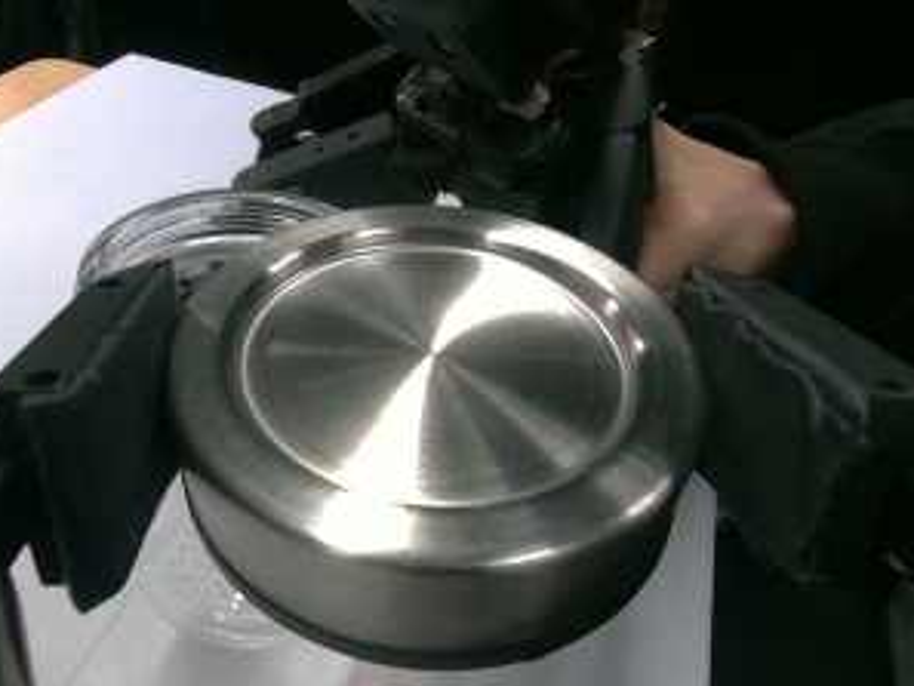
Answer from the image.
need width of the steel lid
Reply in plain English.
The real-world width of the steel lid is close to 6.8 cm.

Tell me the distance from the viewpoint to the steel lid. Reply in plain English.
Seen from the camera, the steel lid lies at a depth of 9.2 cm.

